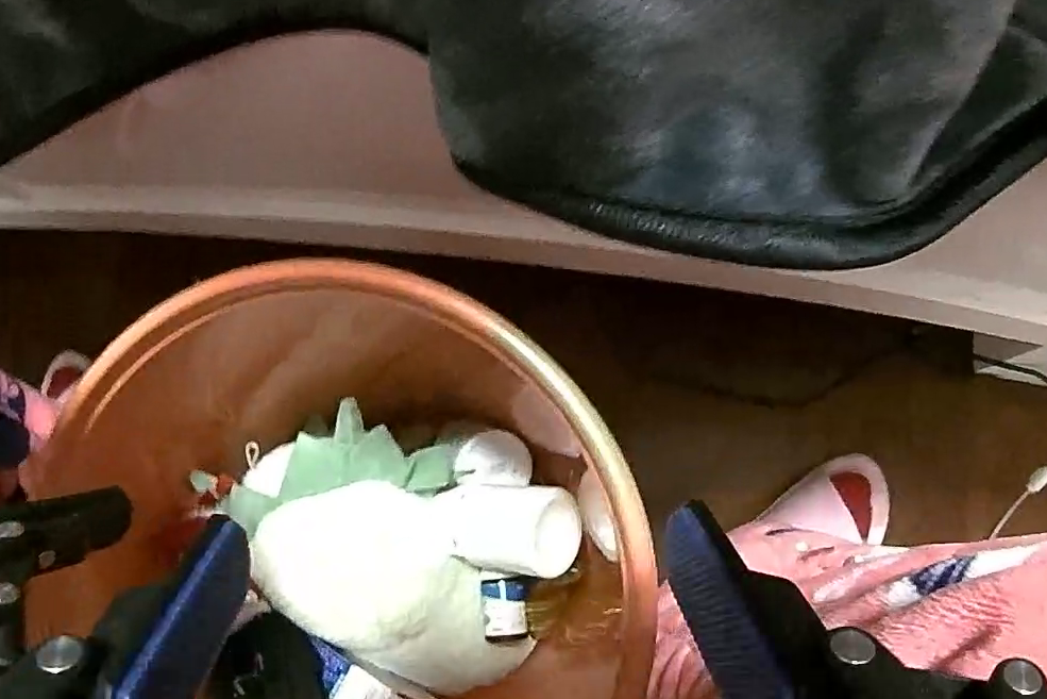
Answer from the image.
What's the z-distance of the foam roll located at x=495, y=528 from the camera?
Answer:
292 mm
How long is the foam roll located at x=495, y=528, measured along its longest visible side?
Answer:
65 mm
